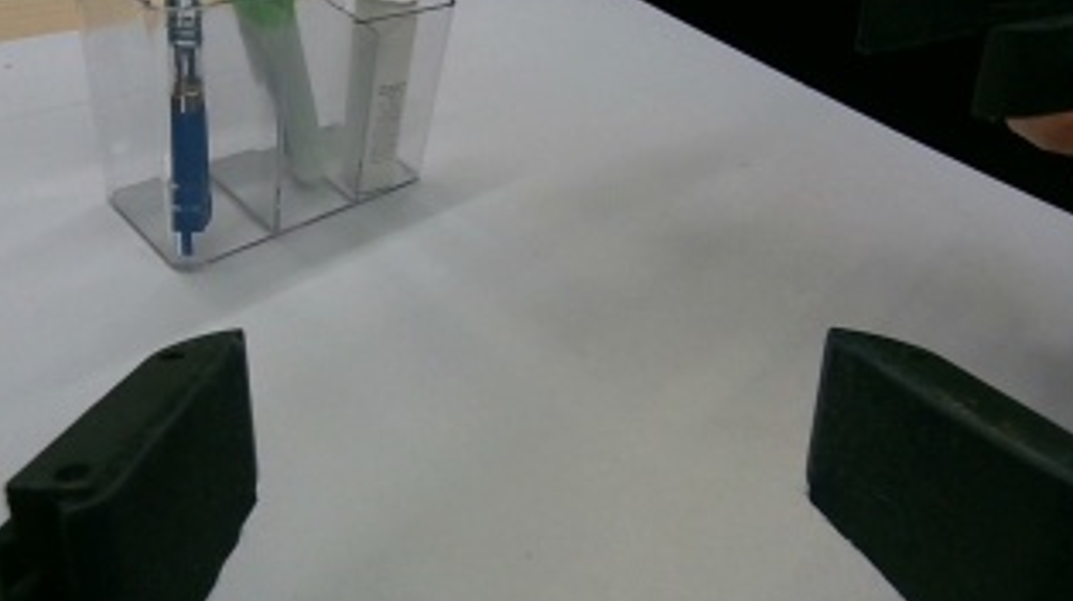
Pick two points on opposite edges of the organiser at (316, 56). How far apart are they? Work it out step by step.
Actual size: about 13.2 cm
Opposite edges: (95, 106), (442, 48)
Size in pixels = sqrt((442 - 95)^2 + (106 - 48)^2) = 352 px
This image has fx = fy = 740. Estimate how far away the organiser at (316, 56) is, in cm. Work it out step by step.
Distance from the camera = focal length * actual size / size in pixels = 740 * 13.2 / 352 = 27.8 cm
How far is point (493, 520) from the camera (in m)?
0.23
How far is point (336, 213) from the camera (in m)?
0.32
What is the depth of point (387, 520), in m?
0.22
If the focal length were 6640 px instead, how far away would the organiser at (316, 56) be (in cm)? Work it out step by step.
Distance from the camera = focal length * actual size / size in pixels = 6640 * 13.2 / 352 = 249.0 cm
